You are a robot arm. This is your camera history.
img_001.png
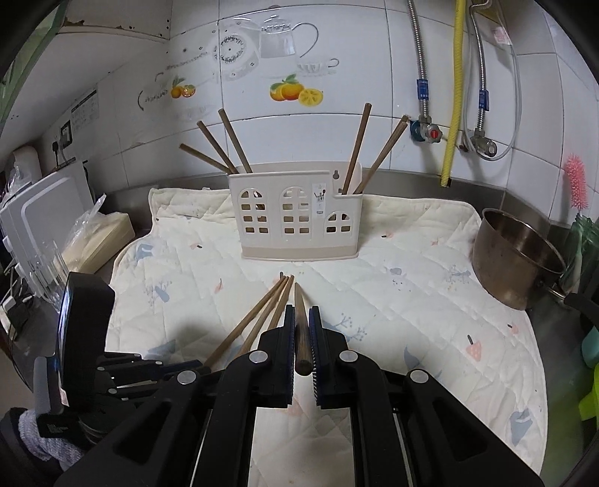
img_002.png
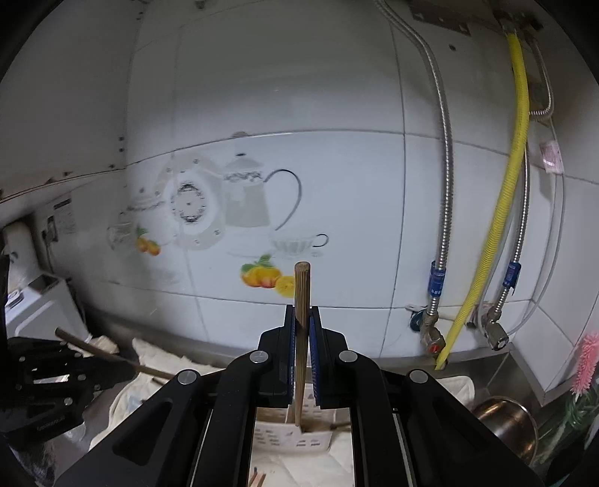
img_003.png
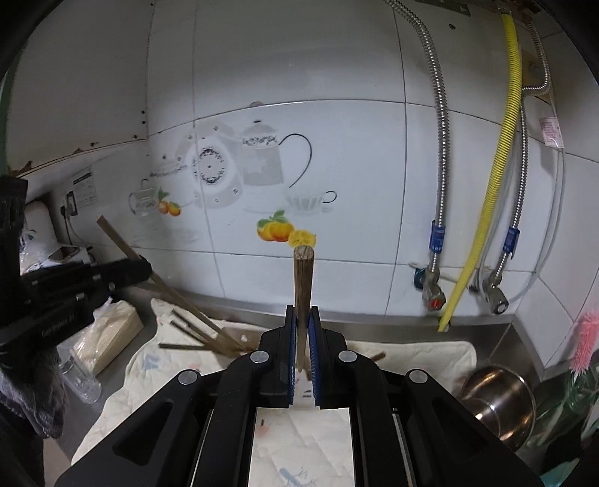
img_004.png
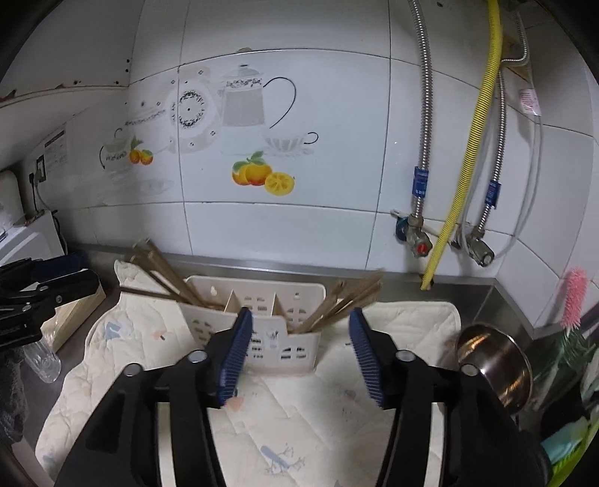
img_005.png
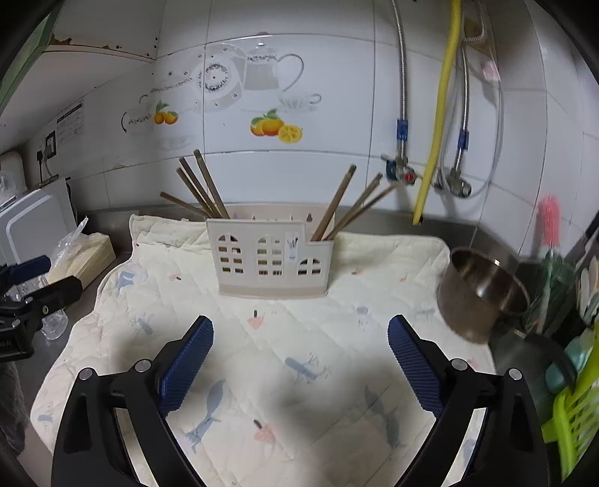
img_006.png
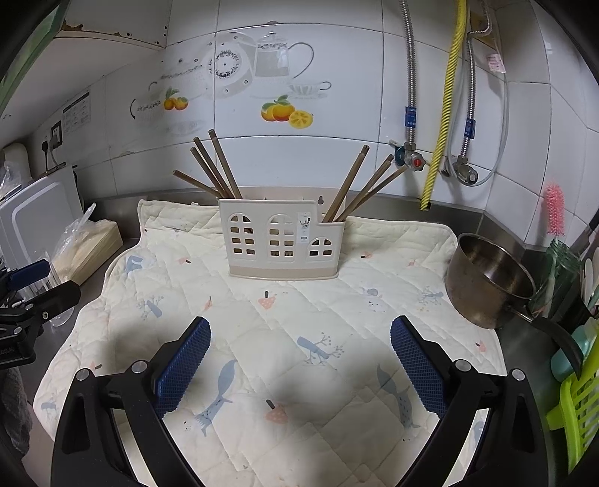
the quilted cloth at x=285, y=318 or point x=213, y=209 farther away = Point x=213, y=209.
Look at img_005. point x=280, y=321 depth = 13 in.
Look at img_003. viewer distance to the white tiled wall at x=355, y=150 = 11 in.
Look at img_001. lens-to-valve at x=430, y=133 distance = 12 in.
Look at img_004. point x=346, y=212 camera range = 14 in.
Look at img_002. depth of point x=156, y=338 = 16 in.
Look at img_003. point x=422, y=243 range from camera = 13 in.
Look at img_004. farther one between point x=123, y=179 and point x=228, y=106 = Point x=123, y=179.
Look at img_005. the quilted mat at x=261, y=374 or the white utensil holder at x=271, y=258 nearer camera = The quilted mat.
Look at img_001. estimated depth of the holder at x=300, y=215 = 13 in.
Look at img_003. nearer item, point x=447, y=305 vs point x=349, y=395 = Point x=349, y=395.
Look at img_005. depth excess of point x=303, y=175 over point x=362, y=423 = 9 in.
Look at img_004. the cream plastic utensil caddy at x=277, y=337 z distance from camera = 11 in.
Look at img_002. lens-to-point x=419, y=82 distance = 8 in.
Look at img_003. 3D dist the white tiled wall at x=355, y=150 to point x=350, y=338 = 13 in.
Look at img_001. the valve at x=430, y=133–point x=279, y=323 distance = 15 in.
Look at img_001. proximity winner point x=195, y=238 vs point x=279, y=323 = Point x=279, y=323.
